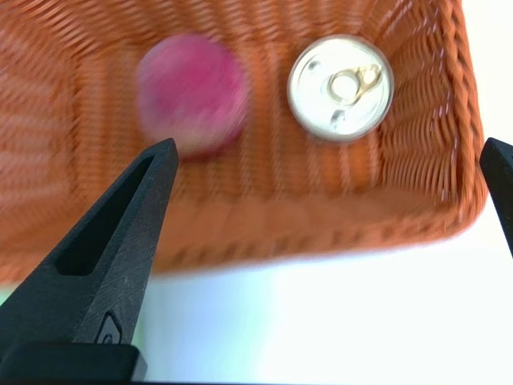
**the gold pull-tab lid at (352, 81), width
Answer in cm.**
2.2 centimeters

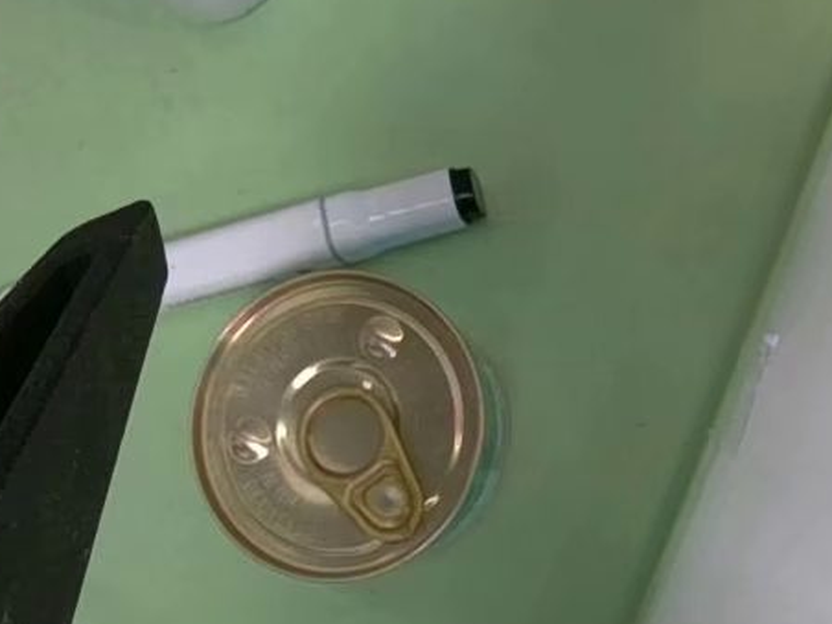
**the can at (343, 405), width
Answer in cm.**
6.6 centimeters

